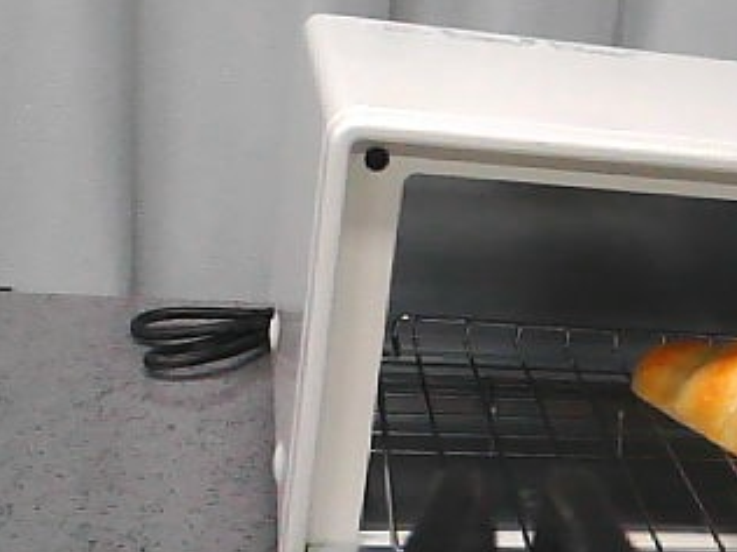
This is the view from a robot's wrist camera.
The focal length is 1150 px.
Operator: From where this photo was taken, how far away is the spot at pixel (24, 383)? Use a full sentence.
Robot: The depth at the spot at pixel (24, 383) is 61.0 cm.
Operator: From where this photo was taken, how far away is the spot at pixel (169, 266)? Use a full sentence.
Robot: The depth at the spot at pixel (169, 266) is 75.5 cm.
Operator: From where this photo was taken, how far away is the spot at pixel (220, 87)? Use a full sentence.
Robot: The depth at the spot at pixel (220, 87) is 71.6 cm.
